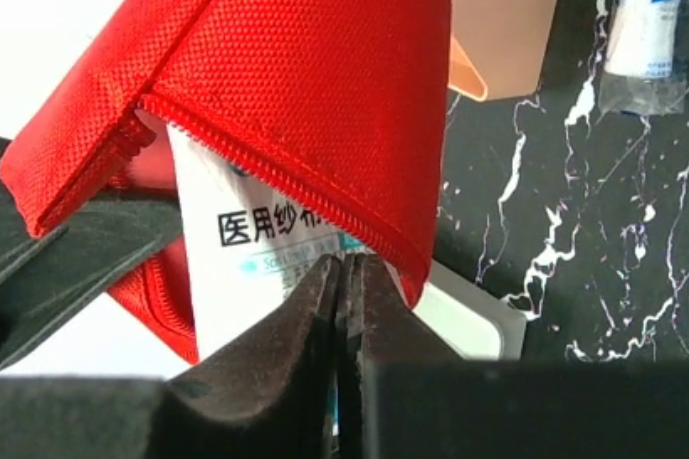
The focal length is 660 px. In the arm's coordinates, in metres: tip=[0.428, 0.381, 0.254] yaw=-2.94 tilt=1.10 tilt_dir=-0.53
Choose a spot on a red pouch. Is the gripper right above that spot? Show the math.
Red pouch: at (283, 36)
Spot straight below the gripper: (404, 250)
Offset right in the picture ≈ 0.006 m, after correcting for the viewing angle (in raw pixels, the point is left of the landing spot)
Offset up in the picture ≈ 0.050 m
Picture right, in the arm's axes = (cos(yaw), sin(yaw)) = (cos(-2.94), sin(-2.94)) = (-0.980, -0.200)
Picture up, in the arm's axes = (-sin(yaw), cos(yaw)) = (0.200, -0.980)
Move = offset right × picture right + offset up × picture up = 0.006 × (-0.980, -0.200) + 0.050 × (0.200, -0.980) = (0.004, -0.050) m
New position = tip + move = (0.428, 0.381) + (0.004, -0.050) = (0.432, 0.331) m
Length of the move = √(0.004² + (-0.050)²) = 0.050 m
Lined up (within 0.02 m)? 0.050 ≥ 0.02, so no
